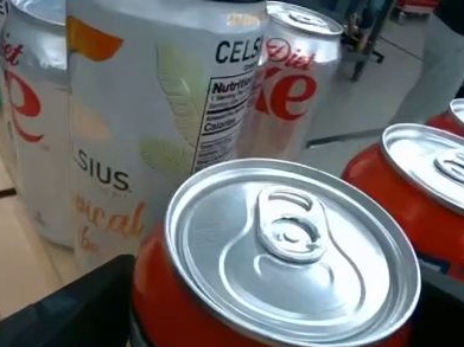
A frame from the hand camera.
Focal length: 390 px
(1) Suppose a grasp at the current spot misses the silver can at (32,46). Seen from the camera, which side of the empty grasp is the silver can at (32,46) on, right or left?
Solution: left
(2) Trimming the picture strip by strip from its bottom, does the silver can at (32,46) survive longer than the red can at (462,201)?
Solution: yes
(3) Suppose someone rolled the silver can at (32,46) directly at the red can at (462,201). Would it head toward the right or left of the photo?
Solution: right
